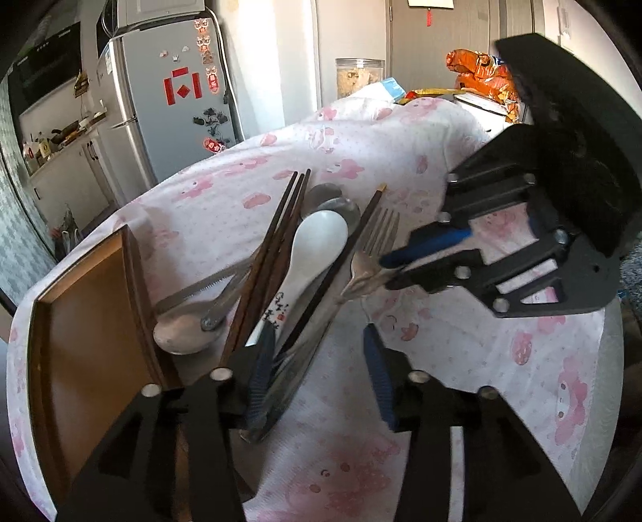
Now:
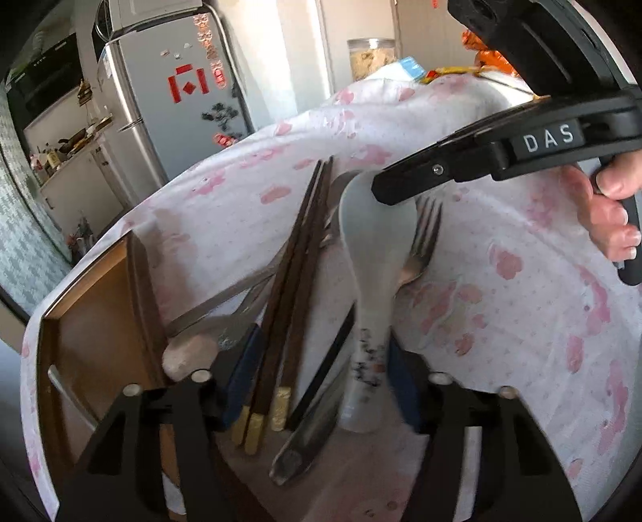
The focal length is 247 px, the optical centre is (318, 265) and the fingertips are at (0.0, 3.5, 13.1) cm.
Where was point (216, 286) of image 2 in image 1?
[200, 276]
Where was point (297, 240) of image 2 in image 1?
[270, 242]
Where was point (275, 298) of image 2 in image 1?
[249, 288]
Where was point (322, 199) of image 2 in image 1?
[297, 207]
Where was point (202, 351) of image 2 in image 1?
[188, 328]
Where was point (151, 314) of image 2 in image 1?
[143, 299]
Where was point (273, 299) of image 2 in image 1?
[248, 289]
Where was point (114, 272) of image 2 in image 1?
[108, 262]
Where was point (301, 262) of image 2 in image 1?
[273, 260]
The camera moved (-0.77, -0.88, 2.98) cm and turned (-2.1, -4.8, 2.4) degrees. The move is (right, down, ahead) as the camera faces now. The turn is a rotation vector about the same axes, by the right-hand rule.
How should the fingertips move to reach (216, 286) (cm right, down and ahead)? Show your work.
In image 1: (200, 276)
Lens distortion: small
With the camera's turn undone = (200, 276) rotated by (2.1, 4.8, -2.4) degrees = (225, 271)
Disparity in y = 271 − 286 = -15 px
Pixels from centre = 271 − 265 = 6 px
Depth = (focal length × move down − pixels from centre × move ahead) / disparity = (247 × (-0.88) − 6 × 2.98) / (-15) = (-217.36 − 17.88) / (-15) = -235.24 / (-15) = 15.7 cm
Right of the camera ≈ -6.9 cm
Down from the camera ≈ 1.4 cm
From the fingertips = (right, down, depth) − fingertips = (-6.9, 1.4, 15.7) − (0.0, 3.5, 13.1) = (-6.9, -2.1, 2.6) cm
Is that point where the fingertips would close? no
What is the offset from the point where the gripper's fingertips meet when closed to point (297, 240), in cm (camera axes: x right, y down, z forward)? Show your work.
In image 1: (270, 242)
Lens distortion: small
With the camera's turn undone = (270, 242) rotated by (2.1, 4.8, -2.4) degrees = (290, 235)
Disparity in x = 290 − 297 = -7 px, too small to triangulate
Estimated depth ≈ 17.1 cm
Right of the camera = (x − centre x) × depth / focal length = (297 − 318) × 17.1 / 247 = -1.5 cm
Down from the camera = (y − centre y) × depth / focal length = (240 − 265) × 17.1 / 247 = -1.7 cm
From the fingertips = (right, down, depth) − fingertips = (-1.5, -1.7, 17.1) − (0.0, 3.5, 13.1) = (-1.5, -5.2, 4.0) cm
Is that point where the fingertips would close? no
